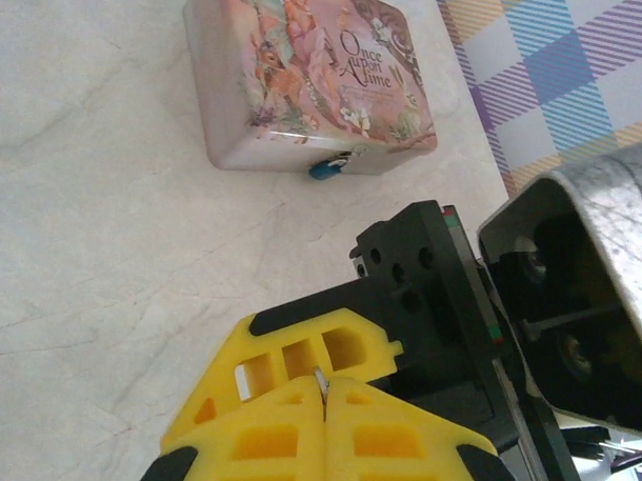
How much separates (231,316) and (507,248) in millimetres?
296

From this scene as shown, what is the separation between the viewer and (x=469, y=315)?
11.2cm

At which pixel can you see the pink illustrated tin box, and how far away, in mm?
(307, 75), 365 mm

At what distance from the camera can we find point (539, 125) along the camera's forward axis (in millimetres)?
737

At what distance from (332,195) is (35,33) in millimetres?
297

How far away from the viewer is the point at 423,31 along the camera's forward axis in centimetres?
68.5

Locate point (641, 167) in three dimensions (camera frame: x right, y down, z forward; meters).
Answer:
(0.050, -0.011, 0.064)

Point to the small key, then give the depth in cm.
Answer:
[322,380], 8.7 cm

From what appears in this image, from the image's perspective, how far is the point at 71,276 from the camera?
0.29m

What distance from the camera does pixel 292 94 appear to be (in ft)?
1.14

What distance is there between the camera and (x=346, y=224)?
470 millimetres

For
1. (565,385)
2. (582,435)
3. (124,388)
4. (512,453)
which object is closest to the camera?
(565,385)

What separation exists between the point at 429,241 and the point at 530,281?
0.104ft

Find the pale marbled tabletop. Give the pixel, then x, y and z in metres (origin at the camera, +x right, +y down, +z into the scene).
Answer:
[117,253], at (-0.156, 0.010, 0.314)

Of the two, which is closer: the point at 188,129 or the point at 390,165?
the point at 188,129

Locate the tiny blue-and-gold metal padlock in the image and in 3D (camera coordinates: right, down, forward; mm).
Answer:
(329, 166), at (9, -74, 417)

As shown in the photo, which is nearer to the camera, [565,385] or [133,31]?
[565,385]

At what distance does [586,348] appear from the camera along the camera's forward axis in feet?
0.25

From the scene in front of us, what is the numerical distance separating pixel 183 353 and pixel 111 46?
0.27 meters

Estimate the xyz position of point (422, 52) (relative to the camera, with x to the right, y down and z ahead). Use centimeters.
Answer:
(16.4, -30.4, 66.7)

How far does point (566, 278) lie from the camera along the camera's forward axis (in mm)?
76
